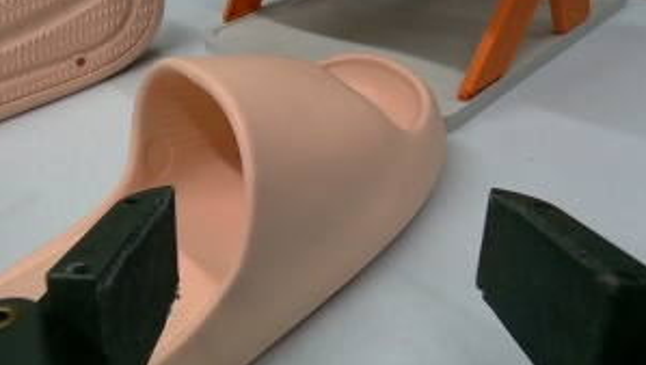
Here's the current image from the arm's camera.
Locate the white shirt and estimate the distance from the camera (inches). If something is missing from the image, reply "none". none
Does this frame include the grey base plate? Yes.
